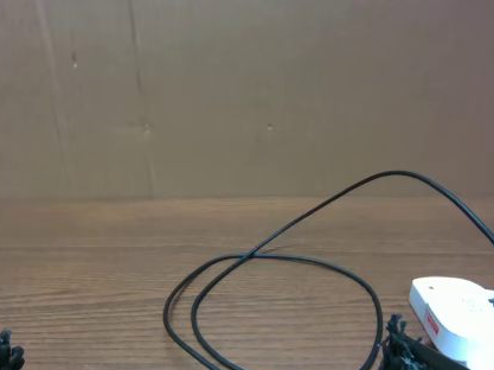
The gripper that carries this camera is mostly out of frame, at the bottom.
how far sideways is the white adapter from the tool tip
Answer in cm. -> 20.2 centimeters right
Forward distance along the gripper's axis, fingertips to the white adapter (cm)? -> 13.4 centimeters
